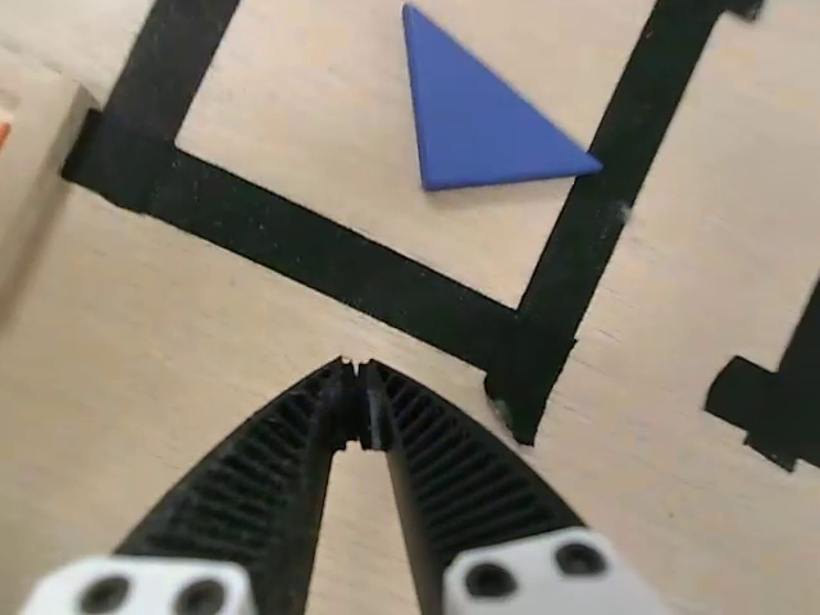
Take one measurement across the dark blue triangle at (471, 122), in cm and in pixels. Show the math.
Physical span ~ 3.4 cm
Opposite edges: (421, 183), (506, 82)
Apparent span = sqrt((506 - 421)**2 + (183 - 82)**2) = 132 px
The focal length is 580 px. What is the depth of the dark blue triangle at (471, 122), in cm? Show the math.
Distance from the camera = focal length * physical span / apparent span = 580 * 3.4 / 132 = 14.9 cm
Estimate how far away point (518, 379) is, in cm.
16.1
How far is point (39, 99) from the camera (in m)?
0.144
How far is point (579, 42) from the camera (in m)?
0.160
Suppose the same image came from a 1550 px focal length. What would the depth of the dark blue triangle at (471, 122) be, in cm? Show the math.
Distance from the camera = focal length * physical span / apparent span = 1550 * 3.4 / 132 = 39.9 cm
